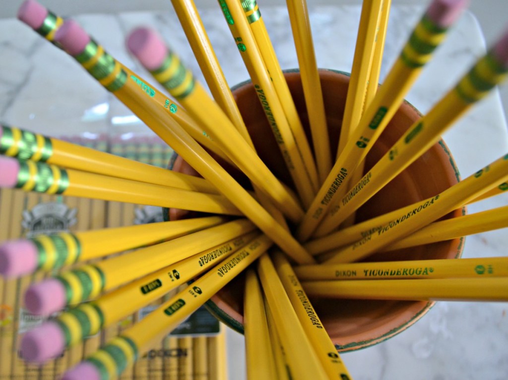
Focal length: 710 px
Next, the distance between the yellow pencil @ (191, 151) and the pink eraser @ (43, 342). approx. 81mm
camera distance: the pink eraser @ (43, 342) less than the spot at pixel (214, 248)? yes
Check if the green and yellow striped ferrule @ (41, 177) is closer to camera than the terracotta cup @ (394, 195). yes
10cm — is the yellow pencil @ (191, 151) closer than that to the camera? no
